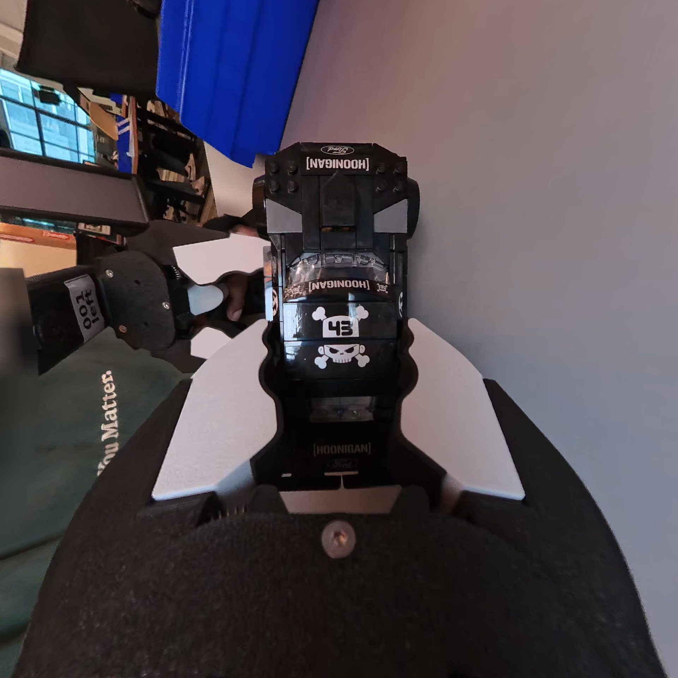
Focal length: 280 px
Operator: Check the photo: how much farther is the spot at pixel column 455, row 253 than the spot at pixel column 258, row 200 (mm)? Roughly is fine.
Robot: 32 mm
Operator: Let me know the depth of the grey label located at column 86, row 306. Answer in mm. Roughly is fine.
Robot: 184 mm
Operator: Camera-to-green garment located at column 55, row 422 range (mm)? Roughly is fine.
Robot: 315 mm
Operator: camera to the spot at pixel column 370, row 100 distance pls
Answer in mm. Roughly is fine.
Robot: 217 mm
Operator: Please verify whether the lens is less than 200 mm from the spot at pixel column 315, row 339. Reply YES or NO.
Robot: YES
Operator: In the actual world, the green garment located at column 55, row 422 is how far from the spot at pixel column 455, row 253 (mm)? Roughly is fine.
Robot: 435 mm
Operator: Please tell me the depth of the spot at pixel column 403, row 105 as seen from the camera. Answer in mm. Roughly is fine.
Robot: 193 mm
